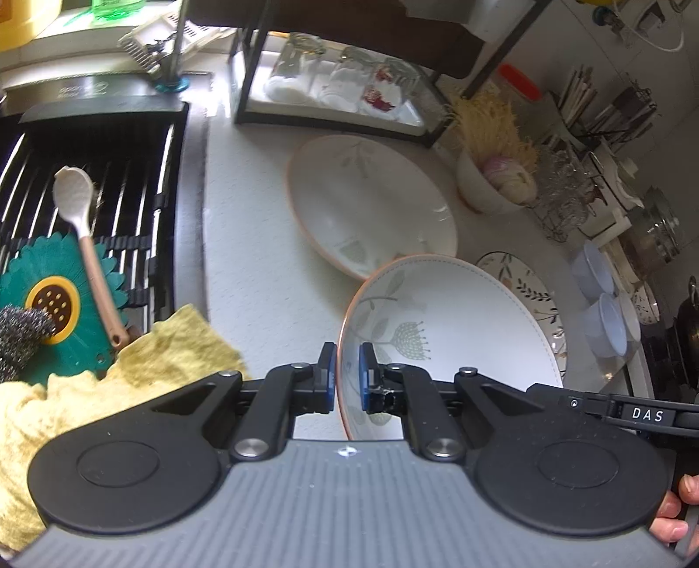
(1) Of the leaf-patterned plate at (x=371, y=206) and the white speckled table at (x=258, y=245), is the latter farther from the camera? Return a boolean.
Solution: False
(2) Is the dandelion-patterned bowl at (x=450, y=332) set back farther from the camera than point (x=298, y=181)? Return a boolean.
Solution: False
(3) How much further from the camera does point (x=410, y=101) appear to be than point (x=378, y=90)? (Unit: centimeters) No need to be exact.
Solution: 6 centimetres
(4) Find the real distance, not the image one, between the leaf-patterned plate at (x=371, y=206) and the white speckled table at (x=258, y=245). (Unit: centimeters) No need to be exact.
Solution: 14 centimetres
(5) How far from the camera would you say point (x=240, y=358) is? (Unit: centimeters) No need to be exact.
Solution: 22 centimetres
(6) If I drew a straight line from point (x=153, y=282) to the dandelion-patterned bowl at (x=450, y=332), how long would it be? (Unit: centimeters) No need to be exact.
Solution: 24 centimetres
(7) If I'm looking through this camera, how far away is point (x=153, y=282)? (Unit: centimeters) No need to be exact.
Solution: 24 centimetres
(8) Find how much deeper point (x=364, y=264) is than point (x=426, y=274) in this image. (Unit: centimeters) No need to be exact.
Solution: 9 centimetres
